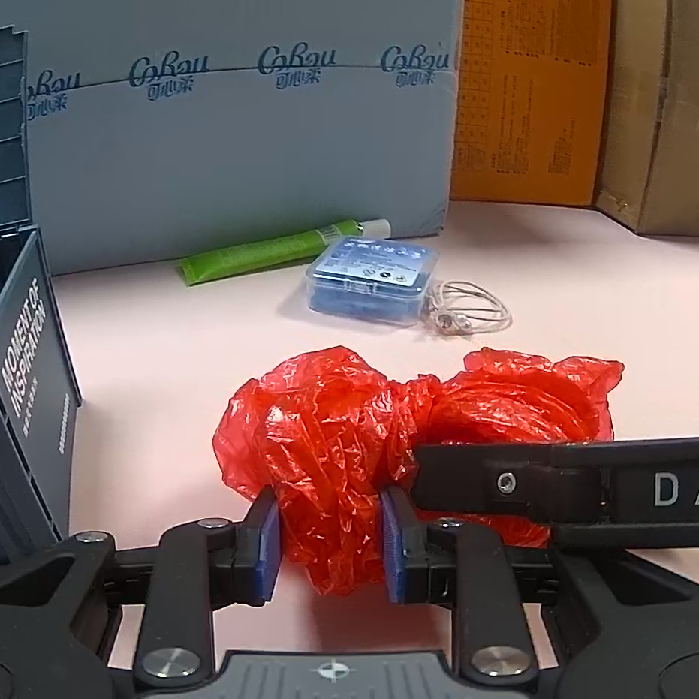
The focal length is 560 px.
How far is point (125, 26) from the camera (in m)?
0.298
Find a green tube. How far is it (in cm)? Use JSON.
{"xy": [277, 251], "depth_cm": 38.7}
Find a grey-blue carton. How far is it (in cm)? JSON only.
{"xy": [232, 67], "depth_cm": 33.2}
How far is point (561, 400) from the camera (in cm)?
15.5
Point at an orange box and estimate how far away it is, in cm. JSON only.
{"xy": [532, 74], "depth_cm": 46.9}
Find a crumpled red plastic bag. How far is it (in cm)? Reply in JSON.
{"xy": [337, 435], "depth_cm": 14.4}
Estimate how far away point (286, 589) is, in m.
0.178
